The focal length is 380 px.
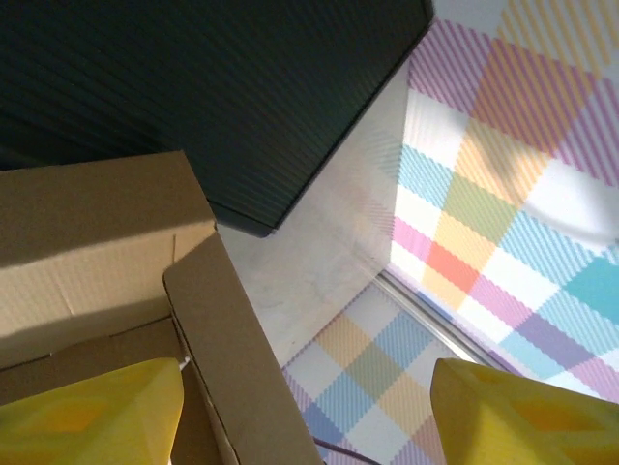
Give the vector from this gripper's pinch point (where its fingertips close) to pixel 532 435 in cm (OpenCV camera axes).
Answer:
(3.5, -0.4, -3.5)

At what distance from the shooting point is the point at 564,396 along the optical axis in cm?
7.0

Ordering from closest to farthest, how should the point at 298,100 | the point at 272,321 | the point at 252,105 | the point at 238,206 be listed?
the point at 252,105 → the point at 298,100 → the point at 238,206 → the point at 272,321

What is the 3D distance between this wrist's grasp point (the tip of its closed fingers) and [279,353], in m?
0.604

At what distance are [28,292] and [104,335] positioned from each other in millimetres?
48

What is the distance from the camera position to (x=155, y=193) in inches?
5.90

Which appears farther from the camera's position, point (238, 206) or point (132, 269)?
point (238, 206)

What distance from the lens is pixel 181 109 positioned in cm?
16.8

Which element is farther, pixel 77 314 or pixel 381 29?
pixel 381 29

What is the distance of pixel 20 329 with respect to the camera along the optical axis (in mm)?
137

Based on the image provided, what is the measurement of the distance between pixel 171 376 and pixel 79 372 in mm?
98

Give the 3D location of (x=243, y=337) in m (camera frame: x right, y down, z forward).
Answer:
(-0.023, 0.039, 0.143)

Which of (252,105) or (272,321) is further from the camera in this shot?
(272,321)

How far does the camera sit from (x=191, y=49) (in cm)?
15.5

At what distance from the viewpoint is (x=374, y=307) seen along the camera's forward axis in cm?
85.8

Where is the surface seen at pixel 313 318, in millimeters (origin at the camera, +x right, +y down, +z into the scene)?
(18, 153, 690)

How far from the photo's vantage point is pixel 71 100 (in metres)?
0.135

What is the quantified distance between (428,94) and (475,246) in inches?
9.38

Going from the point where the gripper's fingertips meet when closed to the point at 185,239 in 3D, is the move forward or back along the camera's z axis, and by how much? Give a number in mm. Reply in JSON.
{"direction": "forward", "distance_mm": 56}

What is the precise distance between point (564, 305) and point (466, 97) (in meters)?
0.302

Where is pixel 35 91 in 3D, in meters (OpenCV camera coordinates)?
(-0.090, -0.047, 0.126)

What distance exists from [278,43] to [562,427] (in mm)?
181

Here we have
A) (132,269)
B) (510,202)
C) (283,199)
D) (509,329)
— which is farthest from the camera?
(509,329)

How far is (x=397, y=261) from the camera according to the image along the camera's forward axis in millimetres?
784

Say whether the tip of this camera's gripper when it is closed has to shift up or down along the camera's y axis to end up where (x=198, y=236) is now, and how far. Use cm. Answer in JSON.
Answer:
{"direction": "up", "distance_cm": 3.4}

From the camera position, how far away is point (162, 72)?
15.2 cm

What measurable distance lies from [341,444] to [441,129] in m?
0.608
